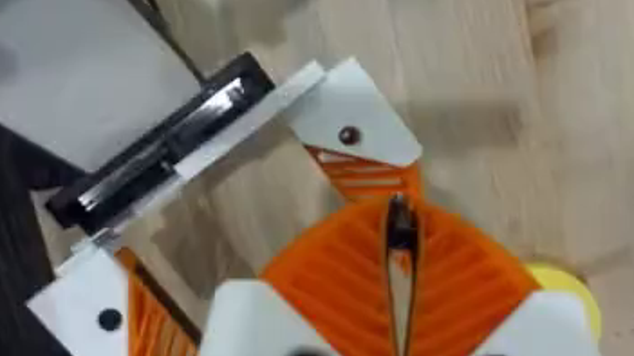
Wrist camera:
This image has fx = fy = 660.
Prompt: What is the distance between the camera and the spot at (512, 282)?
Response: About 6.4 in from the camera.

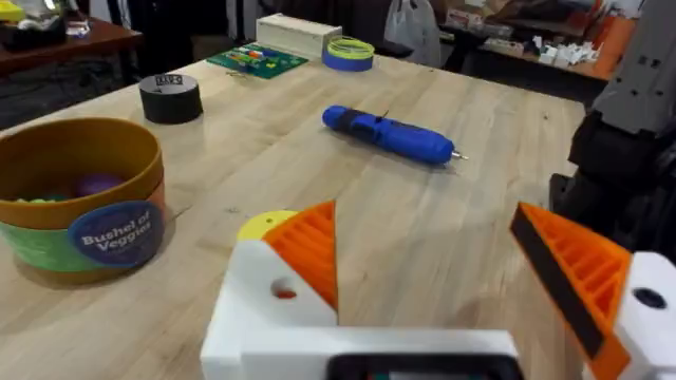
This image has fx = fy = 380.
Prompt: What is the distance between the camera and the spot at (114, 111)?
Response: About 23.7 in from the camera.

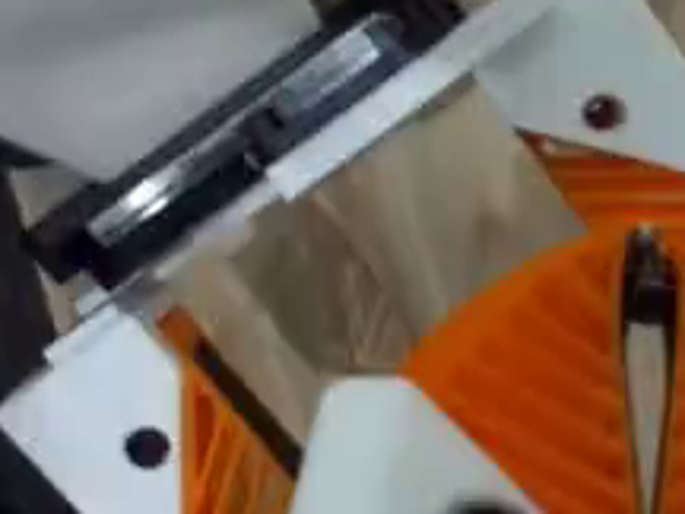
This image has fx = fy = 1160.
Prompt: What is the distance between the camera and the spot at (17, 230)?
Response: About 55.8 in from the camera.

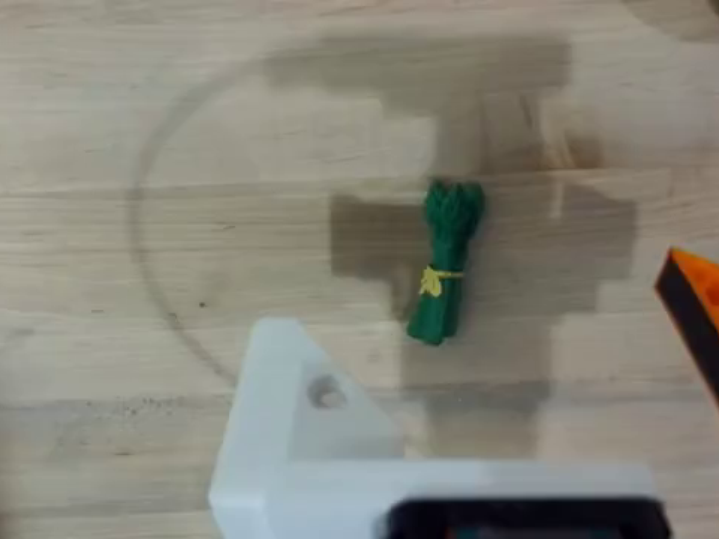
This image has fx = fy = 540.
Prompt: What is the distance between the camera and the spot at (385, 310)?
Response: About 13.7 in from the camera.

